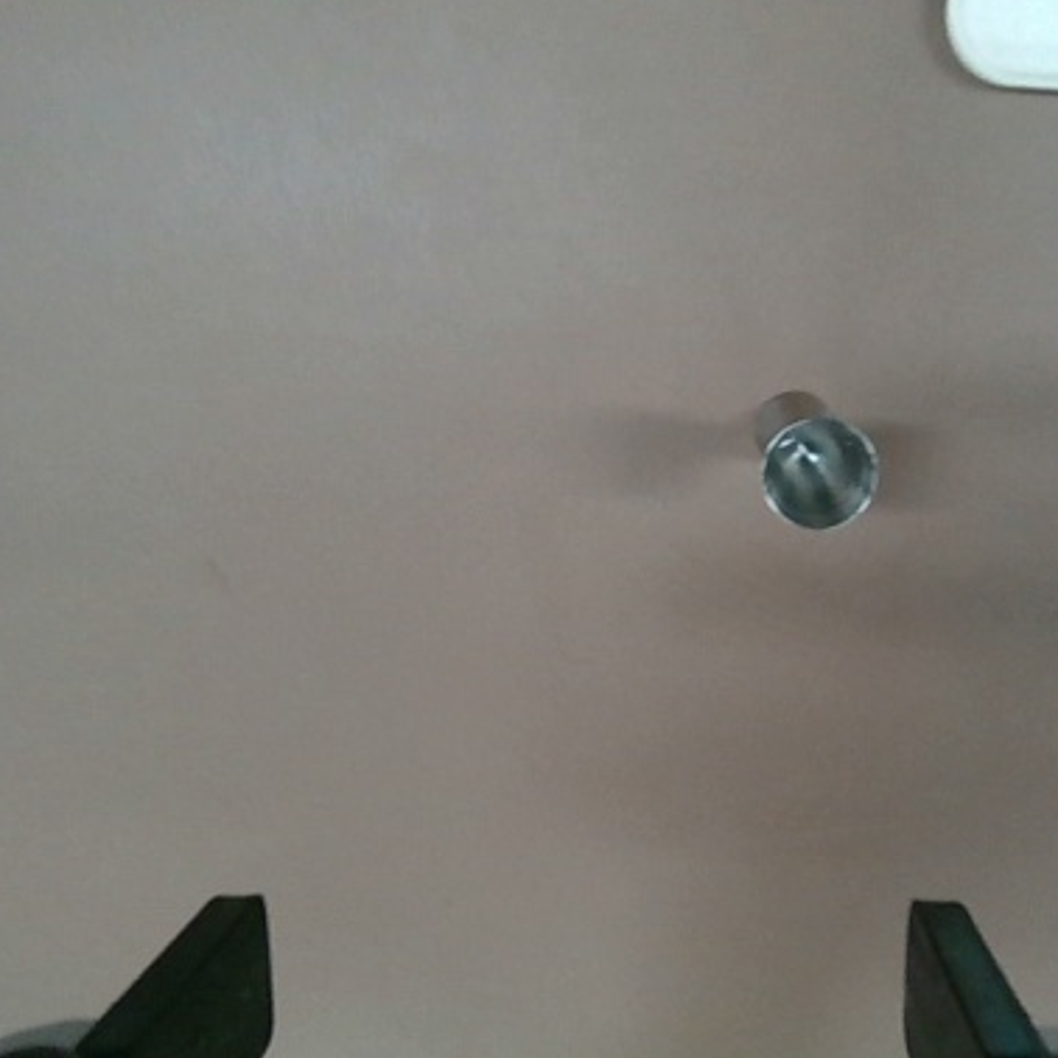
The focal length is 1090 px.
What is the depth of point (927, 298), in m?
0.54
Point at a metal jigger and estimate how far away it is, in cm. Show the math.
Location: (824, 471)
Endpoints: (763, 468), (873, 449)
Size in the image = sqrt((873 - 763)**2 + (468 - 449)**2) = 112 px
Real size ~ 4.6 cm
Distance from the camera = focal length * real size / size in the image = 1090 * 4.6 / 112 = 44.8 cm
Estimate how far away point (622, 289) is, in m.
0.54
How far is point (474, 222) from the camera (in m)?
0.53
